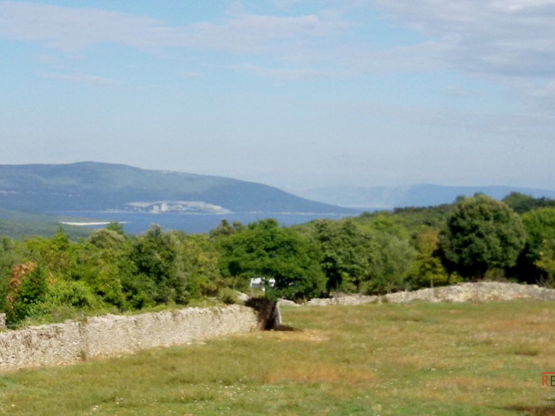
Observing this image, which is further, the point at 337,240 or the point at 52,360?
the point at 337,240

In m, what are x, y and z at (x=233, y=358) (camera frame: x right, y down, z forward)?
(-1.75, 5.99, 27.30)

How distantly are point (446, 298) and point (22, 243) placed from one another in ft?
125

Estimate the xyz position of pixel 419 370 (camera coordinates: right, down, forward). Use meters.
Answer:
(5.39, 6.18, 26.34)

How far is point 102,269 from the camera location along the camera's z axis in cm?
3719

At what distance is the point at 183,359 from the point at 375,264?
52316mm

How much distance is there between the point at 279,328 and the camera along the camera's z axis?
41913mm

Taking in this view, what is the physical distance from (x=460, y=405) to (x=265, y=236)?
24.5 metres

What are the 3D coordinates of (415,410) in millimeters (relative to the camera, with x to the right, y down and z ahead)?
(3589, 5263, 17935)

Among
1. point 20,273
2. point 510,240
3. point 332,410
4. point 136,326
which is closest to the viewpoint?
point 332,410

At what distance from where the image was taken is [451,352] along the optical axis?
31.4m

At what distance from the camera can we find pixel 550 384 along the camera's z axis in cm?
2251

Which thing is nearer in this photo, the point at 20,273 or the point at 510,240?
the point at 20,273

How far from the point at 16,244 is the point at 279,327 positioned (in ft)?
91.0

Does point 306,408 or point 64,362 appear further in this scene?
point 64,362

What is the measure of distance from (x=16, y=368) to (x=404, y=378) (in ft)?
42.6

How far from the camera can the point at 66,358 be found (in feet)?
78.9

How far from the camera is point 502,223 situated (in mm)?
72390

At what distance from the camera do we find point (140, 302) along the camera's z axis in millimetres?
36792

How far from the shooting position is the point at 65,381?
2045 centimetres

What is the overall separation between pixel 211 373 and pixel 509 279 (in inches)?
2375

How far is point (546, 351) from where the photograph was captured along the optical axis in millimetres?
30885

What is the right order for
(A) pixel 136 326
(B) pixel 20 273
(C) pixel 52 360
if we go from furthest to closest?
(B) pixel 20 273 → (A) pixel 136 326 → (C) pixel 52 360
